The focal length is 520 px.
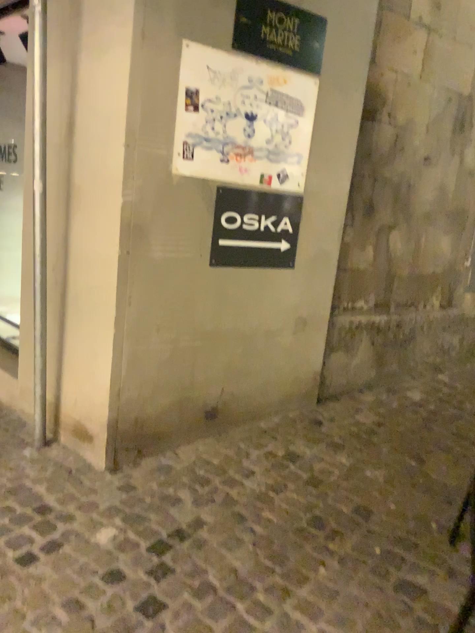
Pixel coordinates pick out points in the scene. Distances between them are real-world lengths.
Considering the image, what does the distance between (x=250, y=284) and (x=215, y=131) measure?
31.5 inches

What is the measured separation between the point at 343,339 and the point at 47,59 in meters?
2.31

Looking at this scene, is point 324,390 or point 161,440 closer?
point 161,440

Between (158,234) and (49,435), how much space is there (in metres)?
1.31

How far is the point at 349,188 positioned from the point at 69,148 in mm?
1611

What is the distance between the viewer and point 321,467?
2.61 m

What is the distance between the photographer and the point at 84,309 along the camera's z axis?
8.45 feet

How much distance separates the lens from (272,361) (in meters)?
3.02

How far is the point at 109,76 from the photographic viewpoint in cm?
233

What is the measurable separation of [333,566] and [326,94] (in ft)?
7.48

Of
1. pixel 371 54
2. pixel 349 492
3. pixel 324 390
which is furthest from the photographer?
pixel 324 390

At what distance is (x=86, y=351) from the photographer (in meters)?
2.59

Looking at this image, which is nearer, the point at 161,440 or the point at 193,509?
the point at 193,509

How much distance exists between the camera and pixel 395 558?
1.96 m

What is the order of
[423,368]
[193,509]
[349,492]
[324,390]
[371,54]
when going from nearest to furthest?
[193,509], [349,492], [371,54], [324,390], [423,368]

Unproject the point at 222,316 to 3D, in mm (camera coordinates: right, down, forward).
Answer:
(-73, 37, 2762)

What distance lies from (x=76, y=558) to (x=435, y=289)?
3029mm

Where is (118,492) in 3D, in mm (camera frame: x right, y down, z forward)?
(-528, 819, 2346)

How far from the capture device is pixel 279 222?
2816 millimetres

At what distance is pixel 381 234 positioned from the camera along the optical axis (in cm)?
342

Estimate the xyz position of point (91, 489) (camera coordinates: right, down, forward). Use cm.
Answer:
(-65, 81, 236)

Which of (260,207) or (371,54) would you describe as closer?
(260,207)

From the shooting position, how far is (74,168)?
2.62 m
